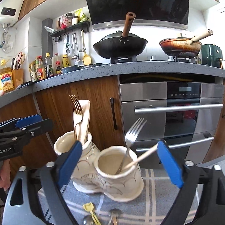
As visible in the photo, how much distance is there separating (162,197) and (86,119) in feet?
0.838

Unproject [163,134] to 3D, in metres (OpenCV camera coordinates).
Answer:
(0.252, 0.109, 0.495)

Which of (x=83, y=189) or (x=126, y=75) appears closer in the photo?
(x=83, y=189)

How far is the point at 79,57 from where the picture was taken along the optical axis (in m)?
0.897

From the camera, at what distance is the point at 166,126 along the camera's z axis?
0.477m

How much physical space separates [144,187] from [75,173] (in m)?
0.174

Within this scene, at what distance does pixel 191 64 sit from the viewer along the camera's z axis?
32.6cm

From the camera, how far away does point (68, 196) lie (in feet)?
0.688

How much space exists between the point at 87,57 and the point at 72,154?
98.5 centimetres

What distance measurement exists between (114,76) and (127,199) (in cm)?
41.3

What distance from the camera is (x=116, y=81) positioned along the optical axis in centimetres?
42.7

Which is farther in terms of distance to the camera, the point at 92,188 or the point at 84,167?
the point at 92,188

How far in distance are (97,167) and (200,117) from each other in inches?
21.74

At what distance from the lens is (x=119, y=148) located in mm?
217

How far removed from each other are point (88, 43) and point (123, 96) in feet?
2.483

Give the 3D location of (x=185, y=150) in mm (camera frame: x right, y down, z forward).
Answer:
(435, 227, 520)

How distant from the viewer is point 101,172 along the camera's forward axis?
163 millimetres

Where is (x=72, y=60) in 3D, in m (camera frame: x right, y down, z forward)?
(-0.385, -0.490, 0.904)

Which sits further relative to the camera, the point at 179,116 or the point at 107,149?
the point at 179,116

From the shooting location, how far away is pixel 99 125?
514 mm

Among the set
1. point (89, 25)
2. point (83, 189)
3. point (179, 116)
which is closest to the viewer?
point (83, 189)

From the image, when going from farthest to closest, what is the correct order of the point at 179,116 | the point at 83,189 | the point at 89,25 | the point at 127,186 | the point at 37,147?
the point at 89,25, the point at 37,147, the point at 179,116, the point at 83,189, the point at 127,186

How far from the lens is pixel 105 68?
0.384 meters
